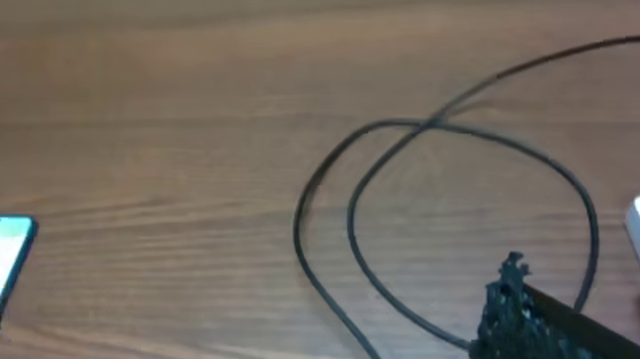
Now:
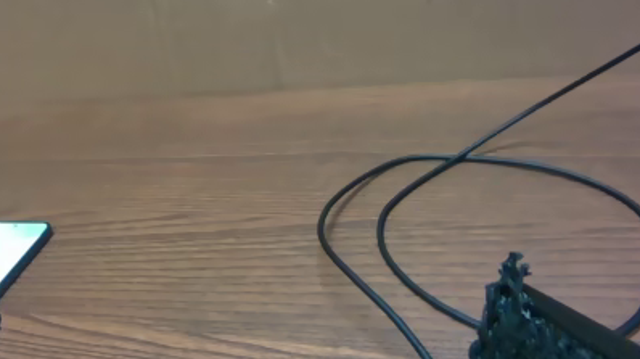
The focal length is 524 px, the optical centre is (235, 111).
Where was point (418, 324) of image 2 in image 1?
[386, 330]
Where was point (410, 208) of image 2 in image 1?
[379, 190]
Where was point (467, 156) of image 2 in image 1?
[433, 123]
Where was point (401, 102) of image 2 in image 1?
[368, 39]
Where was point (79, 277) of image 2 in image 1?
[75, 280]
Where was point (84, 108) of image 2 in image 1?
[36, 45]
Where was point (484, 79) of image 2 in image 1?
[452, 6]
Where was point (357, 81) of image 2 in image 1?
[323, 9]
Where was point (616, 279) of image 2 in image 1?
[555, 275]
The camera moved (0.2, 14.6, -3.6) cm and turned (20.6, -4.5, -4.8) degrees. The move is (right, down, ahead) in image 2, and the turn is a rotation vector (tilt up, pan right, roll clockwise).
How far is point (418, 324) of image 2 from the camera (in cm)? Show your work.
Match in image 1: (386, 330)
Lens distortion: small
With the camera's turn undone = (386, 330) rotated by (-20.6, 4.5, 4.8) degrees = (447, 637)
Parallax in y = 637 - 324 = 313 px
Pixels from centre = 637 - 111 = 526 px
Depth = (focal length * move down - pixels from centre * move ahead) / parallax = (524 * 14.6 - 526 * (-3.6)) / 313 = (7650.4 - (-1893.6)) / 313 = 9544 / 313 = 30.5 cm
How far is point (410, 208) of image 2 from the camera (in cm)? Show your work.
Match in image 1: (379, 190)
Lens distortion: small
With the camera's turn undone = (379, 190) rotated by (-20.6, 4.5, 4.8) degrees = (431, 426)
Parallax in y = 426 - 208 = 218 px
Pixels from centre = 426 - 111 = 315 px
Depth = (focal length * move down - pixels from centre * move ahead) / parallax = (524 * 14.6 - 315 * (-3.6)) / 218 = (7650.4 - (-1134)) / 218 = 8784.4 / 218 = 40.3 cm
